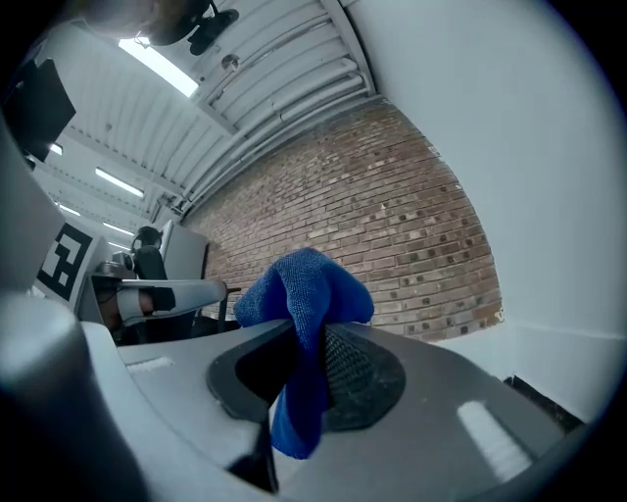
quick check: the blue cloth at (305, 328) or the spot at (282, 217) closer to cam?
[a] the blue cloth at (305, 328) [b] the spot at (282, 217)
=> a
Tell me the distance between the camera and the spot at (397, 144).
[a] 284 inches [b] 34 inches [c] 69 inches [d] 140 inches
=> b
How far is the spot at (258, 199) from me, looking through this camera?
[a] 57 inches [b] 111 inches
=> a
